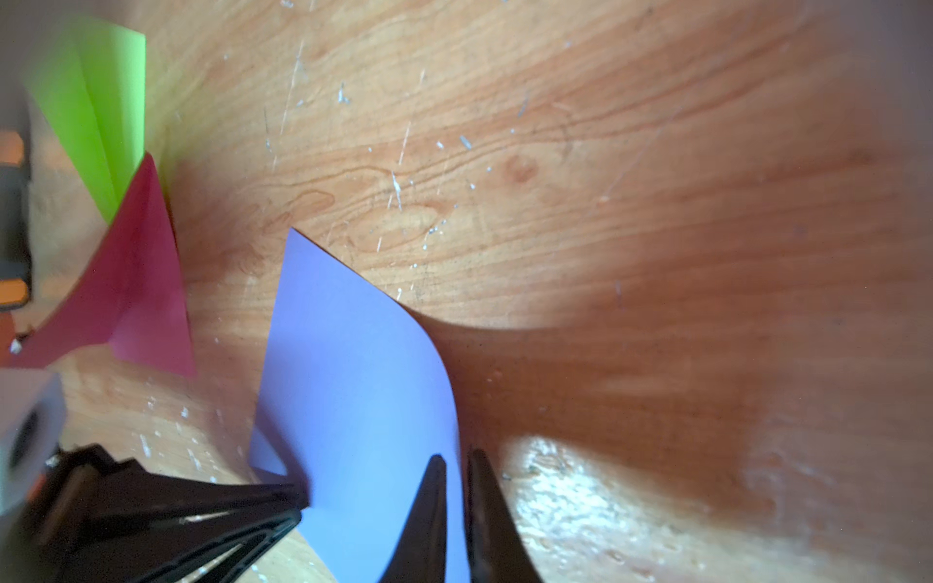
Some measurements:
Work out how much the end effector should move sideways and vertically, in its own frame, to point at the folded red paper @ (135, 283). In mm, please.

The gripper should go 250 mm left and 23 mm down.

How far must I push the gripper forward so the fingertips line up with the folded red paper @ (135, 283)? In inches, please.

That'd be 6.3 in.

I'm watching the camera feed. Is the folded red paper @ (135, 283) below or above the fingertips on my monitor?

The folded red paper @ (135, 283) appears above the fingertips in the frame.

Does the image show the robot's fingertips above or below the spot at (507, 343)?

The robot's fingertips appear below the spot at (507, 343) in the image.

